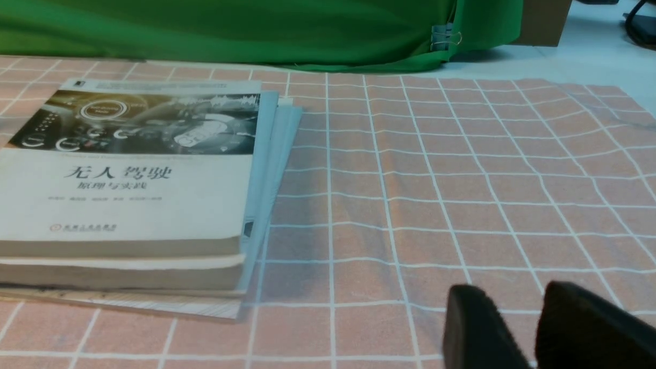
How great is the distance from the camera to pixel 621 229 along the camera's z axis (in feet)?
1.141

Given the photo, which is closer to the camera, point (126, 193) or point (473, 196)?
point (126, 193)

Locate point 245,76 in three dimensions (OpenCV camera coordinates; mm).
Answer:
(-95, -125, 568)

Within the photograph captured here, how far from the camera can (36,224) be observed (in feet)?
0.891

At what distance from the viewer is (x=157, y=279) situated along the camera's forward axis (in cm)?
26.6

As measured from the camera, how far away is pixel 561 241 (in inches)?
13.22

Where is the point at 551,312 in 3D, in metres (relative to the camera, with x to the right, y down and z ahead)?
(0.046, 0.027, 0.100)

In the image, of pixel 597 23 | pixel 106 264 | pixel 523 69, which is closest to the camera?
pixel 106 264

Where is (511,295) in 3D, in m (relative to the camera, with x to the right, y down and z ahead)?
(0.111, 0.067, 0.294)

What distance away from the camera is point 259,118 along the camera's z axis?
1.232 ft

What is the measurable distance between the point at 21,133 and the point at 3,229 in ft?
0.360

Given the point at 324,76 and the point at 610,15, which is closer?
the point at 324,76

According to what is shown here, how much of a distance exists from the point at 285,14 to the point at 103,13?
20.6cm

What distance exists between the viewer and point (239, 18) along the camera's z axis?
0.570 m

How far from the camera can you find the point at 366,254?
31.8 centimetres

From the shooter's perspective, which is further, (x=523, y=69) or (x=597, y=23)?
(x=597, y=23)

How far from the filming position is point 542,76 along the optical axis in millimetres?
586

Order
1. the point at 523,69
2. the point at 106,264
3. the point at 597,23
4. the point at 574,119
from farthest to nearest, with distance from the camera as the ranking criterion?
the point at 597,23 > the point at 523,69 > the point at 574,119 > the point at 106,264

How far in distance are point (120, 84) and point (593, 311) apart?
42.5 centimetres

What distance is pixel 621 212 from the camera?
0.364 meters

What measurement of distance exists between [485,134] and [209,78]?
30.7cm

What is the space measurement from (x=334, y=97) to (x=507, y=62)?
0.249m

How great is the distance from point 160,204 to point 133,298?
0.055 m
